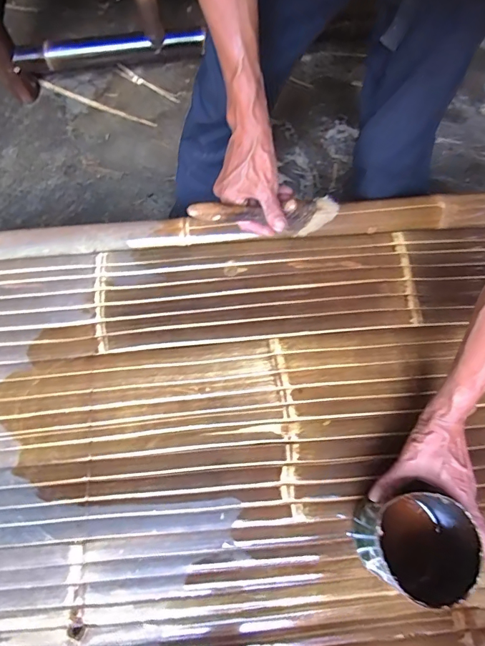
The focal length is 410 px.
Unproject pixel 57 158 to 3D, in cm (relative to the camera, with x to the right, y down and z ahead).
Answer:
(-52.2, -46.5, 114.9)

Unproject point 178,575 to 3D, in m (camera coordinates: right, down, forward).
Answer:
(-0.077, 0.306, 0.492)

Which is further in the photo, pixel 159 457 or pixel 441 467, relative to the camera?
pixel 159 457

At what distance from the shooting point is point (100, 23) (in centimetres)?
131.5

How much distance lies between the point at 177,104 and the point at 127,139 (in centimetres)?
18.8

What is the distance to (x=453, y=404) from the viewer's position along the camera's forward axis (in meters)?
0.435

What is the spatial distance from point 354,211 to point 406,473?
42.4 cm

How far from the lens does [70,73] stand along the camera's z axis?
1241 mm

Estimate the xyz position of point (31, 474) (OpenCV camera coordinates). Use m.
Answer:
(-0.279, 0.201, 0.539)

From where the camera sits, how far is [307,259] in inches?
25.62

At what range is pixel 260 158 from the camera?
1.517 ft

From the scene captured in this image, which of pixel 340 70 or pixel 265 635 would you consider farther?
pixel 340 70

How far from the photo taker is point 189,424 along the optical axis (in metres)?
0.560

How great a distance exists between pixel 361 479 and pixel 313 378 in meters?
0.145

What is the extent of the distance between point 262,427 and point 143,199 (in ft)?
2.638

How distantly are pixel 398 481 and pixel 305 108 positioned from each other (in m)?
1.194

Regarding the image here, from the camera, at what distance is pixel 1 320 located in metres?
0.619

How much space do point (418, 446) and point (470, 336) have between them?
0.445 feet

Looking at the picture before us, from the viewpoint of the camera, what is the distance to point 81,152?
1156mm

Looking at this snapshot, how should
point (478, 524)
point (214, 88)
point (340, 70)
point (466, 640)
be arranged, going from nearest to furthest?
point (478, 524) → point (466, 640) → point (214, 88) → point (340, 70)

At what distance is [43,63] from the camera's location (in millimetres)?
1141

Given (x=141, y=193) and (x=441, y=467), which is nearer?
(x=441, y=467)

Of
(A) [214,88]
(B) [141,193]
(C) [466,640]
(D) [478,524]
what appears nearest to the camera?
(D) [478,524]
